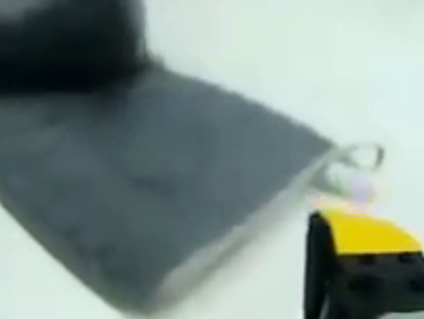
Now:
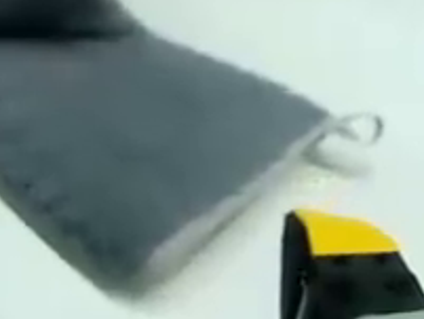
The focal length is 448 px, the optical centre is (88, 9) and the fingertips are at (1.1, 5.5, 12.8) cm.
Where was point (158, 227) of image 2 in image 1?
[171, 252]
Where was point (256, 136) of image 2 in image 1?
[263, 164]
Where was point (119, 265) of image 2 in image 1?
[134, 288]
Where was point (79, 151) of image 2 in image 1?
[94, 179]
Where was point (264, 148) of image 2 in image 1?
[272, 177]
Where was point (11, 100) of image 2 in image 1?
[29, 130]
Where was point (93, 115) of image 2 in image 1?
[108, 146]
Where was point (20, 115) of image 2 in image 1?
[37, 144]
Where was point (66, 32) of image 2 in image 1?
[80, 64]
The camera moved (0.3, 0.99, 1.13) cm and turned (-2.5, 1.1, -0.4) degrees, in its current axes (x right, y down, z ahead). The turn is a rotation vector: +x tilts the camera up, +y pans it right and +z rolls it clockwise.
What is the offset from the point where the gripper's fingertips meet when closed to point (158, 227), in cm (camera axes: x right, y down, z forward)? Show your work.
Same point in image 1: (171, 252)
Lens distortion: too large to triangulate
Depth by eye ≈ 16.5 cm
Right of the camera ≈ 2.8 cm
Down from the camera ≈ 8.8 cm
Offset = (right, down, depth) − fingertips = (2.8, 8.8, 16.5) − (1.1, 5.5, 12.8) = (1.7, 3.3, 3.7) cm
Would the fingertips close on that exact spot? no
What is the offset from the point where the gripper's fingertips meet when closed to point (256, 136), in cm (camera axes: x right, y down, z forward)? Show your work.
Same point in image 1: (263, 164)
Lens distortion: too large to triangulate
Depth by eye ≈ 22.6 cm
Right of the camera ≈ 9.2 cm
Down from the camera ≈ 6.9 cm
Offset = (right, down, depth) − fingertips = (9.2, 6.9, 22.6) − (1.1, 5.5, 12.8) = (8.1, 1.4, 9.8) cm
Would the fingertips close on that exact spot? no
